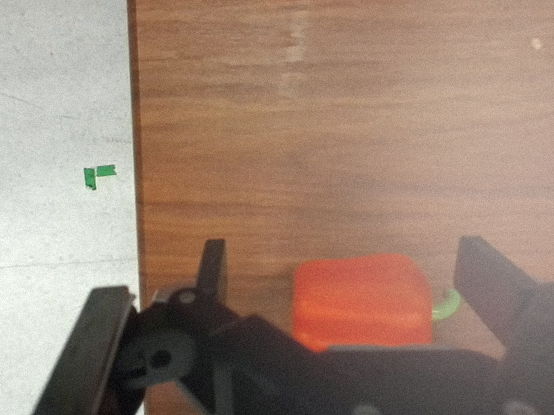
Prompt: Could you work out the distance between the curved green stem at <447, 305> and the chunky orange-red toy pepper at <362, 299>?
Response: 6.1cm

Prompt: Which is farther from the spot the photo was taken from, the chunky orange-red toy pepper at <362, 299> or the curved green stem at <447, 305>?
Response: the curved green stem

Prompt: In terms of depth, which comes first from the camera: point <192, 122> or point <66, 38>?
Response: point <192, 122>

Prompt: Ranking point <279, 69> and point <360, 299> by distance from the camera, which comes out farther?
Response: point <279, 69>

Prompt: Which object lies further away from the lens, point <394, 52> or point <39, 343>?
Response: point <39, 343>

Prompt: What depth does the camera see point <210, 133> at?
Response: 20.2cm

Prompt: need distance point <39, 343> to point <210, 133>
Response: 95.3cm

